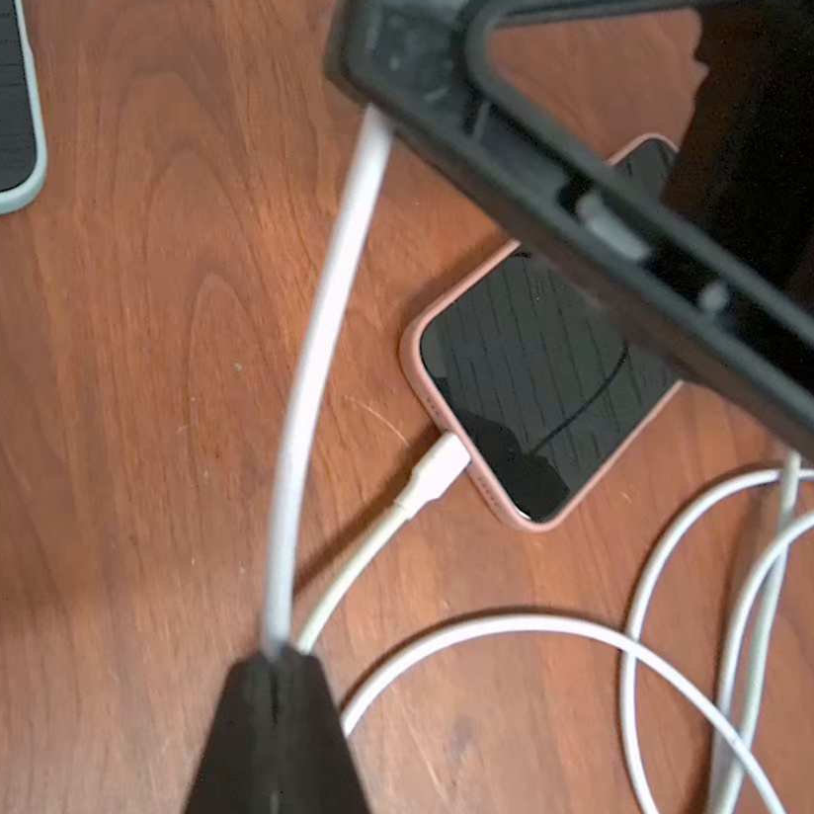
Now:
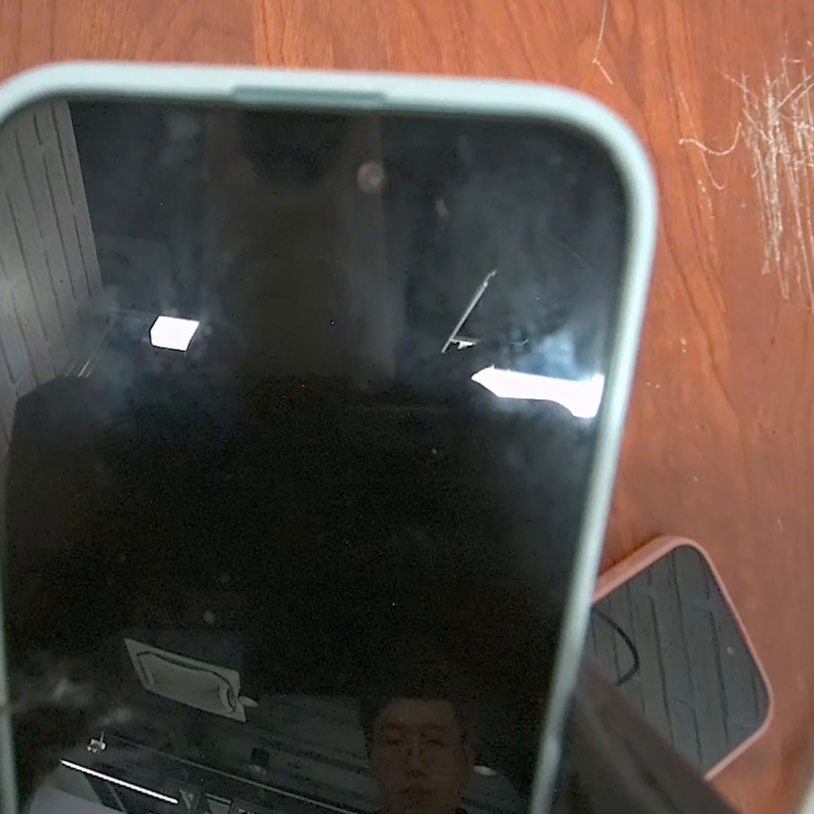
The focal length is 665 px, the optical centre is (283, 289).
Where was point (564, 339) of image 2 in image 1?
moved
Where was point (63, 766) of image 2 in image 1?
moved
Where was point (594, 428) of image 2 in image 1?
moved
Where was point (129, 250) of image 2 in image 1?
out of view
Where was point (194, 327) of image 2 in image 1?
out of view
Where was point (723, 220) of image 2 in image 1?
out of view
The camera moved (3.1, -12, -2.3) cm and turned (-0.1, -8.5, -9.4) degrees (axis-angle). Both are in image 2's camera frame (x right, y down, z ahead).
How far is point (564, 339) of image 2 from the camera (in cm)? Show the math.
In image 1: it moved, so can't triangulate
Estimated depth ≈ 7.3 cm
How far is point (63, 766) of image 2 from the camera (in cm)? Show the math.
In image 1: it moved, so can't triangulate
Estimated depth ≈ 8.6 cm
